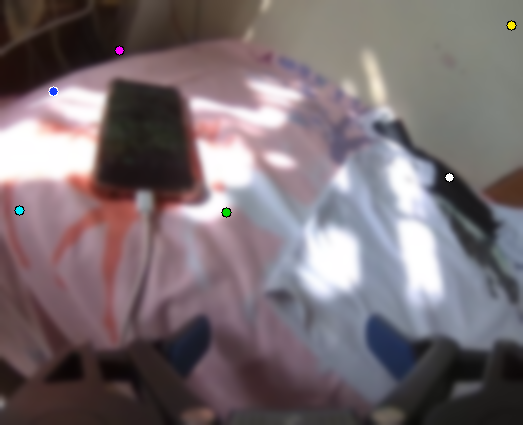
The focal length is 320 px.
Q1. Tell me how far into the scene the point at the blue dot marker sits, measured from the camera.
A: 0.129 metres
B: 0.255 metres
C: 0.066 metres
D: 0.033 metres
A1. B: 0.255 metres

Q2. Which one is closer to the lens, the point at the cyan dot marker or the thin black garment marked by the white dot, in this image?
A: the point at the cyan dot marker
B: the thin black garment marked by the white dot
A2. A: the point at the cyan dot marker

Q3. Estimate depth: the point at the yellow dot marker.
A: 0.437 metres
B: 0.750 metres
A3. A: 0.437 metres

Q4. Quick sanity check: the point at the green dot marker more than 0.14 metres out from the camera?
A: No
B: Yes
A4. B: Yes

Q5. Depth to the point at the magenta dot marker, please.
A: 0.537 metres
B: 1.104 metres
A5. A: 0.537 metres

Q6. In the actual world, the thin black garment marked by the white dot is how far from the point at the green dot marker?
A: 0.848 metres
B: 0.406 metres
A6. B: 0.406 metres

